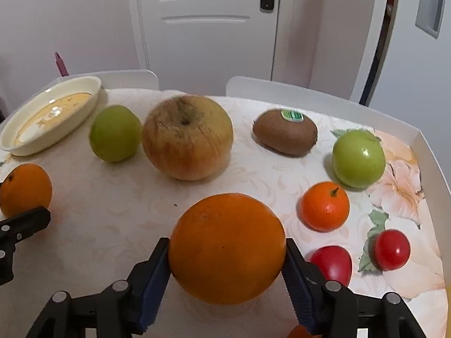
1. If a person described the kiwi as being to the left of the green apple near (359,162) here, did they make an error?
no
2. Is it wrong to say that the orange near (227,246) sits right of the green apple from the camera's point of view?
yes
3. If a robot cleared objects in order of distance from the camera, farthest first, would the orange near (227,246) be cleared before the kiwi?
no
